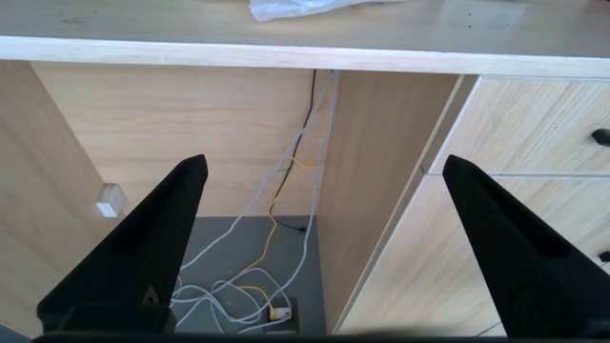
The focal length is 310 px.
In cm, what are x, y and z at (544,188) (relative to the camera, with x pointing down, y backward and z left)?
(0.9, -44.1, -34.7)

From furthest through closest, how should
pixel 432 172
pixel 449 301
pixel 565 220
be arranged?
pixel 449 301 → pixel 565 220 → pixel 432 172

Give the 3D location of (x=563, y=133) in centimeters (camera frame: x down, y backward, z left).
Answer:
(-5.4, -34.2, -29.1)

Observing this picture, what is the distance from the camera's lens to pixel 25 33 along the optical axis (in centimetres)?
22.2

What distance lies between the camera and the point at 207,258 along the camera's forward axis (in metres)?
1.10

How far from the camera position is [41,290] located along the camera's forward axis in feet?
2.51

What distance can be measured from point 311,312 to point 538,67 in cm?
94.3

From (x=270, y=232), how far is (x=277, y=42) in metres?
0.99

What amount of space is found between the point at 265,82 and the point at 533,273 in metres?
0.77

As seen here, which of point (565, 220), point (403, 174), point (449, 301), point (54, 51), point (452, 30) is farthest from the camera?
point (449, 301)

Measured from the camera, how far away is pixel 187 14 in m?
0.25

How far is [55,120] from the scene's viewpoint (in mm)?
801

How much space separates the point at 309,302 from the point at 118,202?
28.51 inches

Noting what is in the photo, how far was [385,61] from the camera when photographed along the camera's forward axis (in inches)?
9.79

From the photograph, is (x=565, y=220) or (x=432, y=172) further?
(x=565, y=220)

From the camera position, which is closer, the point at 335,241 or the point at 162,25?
the point at 162,25

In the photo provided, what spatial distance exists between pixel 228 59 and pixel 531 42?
0.25 metres

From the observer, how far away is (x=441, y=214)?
0.42 metres

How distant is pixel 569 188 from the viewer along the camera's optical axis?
1.459ft

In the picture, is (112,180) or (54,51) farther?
(112,180)

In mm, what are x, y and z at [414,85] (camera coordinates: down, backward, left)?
(-115, -371, -134)

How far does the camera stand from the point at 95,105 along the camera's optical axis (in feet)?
2.66

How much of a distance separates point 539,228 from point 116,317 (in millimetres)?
112
